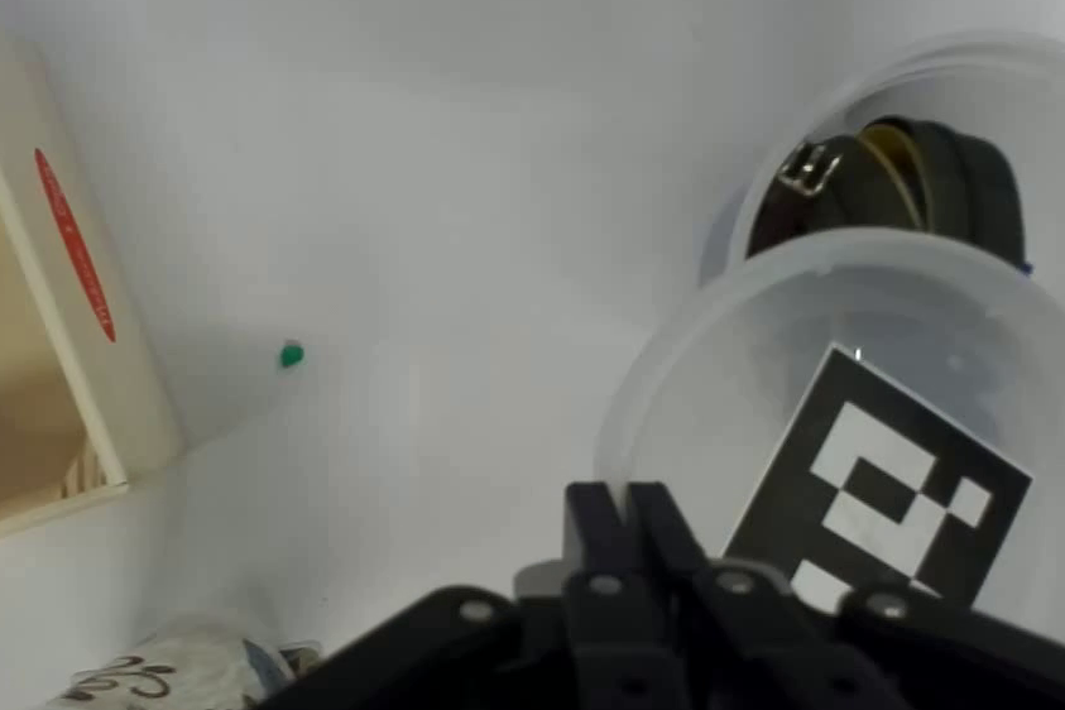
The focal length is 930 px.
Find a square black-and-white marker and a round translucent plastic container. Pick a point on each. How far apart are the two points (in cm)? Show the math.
Square black-and-white marker: pixel (884, 502), depth ≈ 18.6 cm
Round translucent plastic container: pixel (890, 293), depth ≈ 18.2 cm
Difference in the image plane ≈ 4.1 cm
Depth difference = 18.6 - 18.2 = 0.4 cm
Straight-line distance = √(difference in the image plane² + depth difference²) = √(4.1² + 0.4²) = 4.1 cm
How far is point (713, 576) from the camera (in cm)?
13.1
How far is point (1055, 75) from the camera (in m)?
0.253
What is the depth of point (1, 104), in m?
0.242
